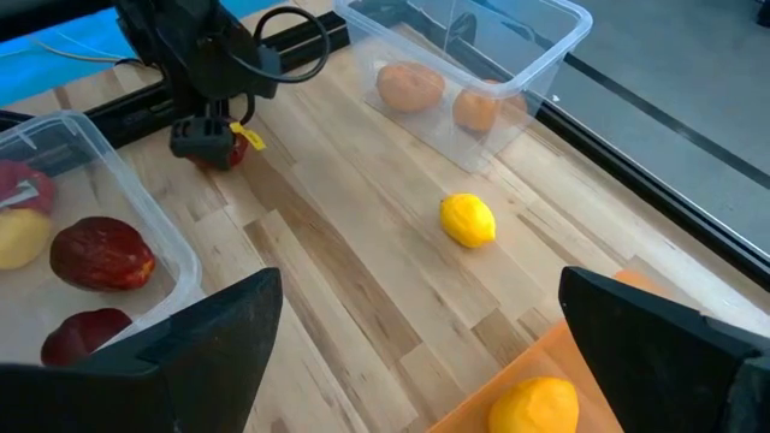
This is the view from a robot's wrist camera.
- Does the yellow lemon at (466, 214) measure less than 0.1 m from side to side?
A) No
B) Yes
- B
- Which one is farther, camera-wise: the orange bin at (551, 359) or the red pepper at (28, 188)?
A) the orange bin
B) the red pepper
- B
